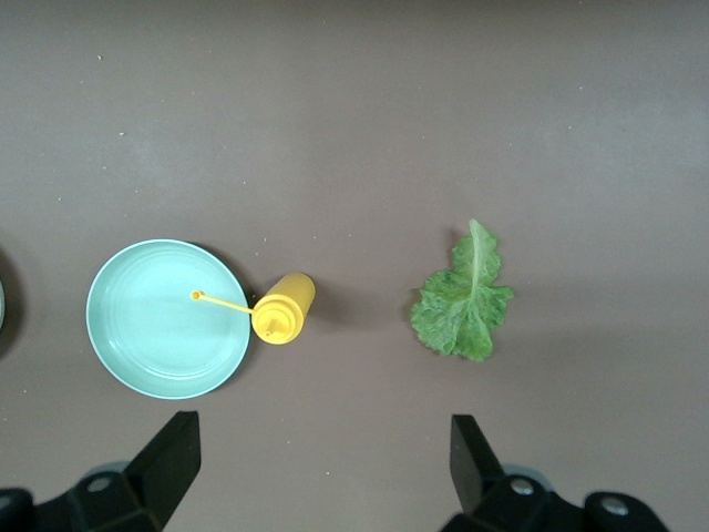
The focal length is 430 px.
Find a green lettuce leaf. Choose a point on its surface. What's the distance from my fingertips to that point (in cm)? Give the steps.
Where the fingertips would meet: pixel (329, 424), depth ≈ 16.4 cm
Green lettuce leaf: pixel (456, 315), depth ≈ 51.7 cm
Ahead = object depth - fingertip depth = 51.7 - 16.4 = 35.3 cm
Right of the fingertips ≈ 13.0 cm
Down from the fingertips ≈ -0.3 cm
Total distance = sqrt(ahead^2 + right^2 + down^2) = sqrt(35.3^2 + 13.0^2 + (-0.3)^2) = 37.6 cm
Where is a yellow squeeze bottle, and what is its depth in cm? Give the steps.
Pixel: (279, 315)
Edge pixels: (268, 292), (302, 324)
Size in pixels = sqrt((302 - 268)^2 + (324 - 292)^2) = 47 px
Real size ≈ 4.3 cm
Depth = focal length * real size / size in pixels = 430 * 4.3 / 47 = 39.3 cm
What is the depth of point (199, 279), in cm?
52.5
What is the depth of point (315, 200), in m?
0.517
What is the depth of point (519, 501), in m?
0.098
